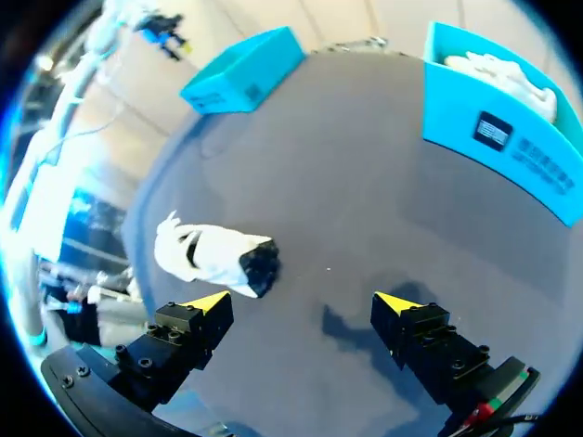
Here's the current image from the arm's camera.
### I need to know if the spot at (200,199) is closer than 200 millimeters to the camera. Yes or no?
No

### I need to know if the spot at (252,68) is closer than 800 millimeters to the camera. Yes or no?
Yes

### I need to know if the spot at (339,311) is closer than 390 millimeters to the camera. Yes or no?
Yes

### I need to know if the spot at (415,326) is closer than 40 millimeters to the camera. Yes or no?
No

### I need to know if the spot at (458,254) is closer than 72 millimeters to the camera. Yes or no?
No

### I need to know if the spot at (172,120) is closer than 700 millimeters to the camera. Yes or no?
No

